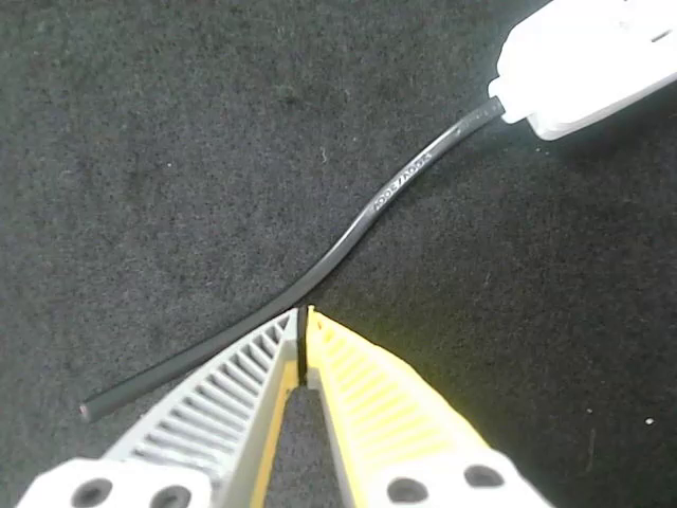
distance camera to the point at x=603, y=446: 4.9 inches
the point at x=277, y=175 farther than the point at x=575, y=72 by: 1.0 inches
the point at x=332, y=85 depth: 5.5 inches
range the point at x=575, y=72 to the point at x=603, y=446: 3.7 inches
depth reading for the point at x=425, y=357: 5.2 inches
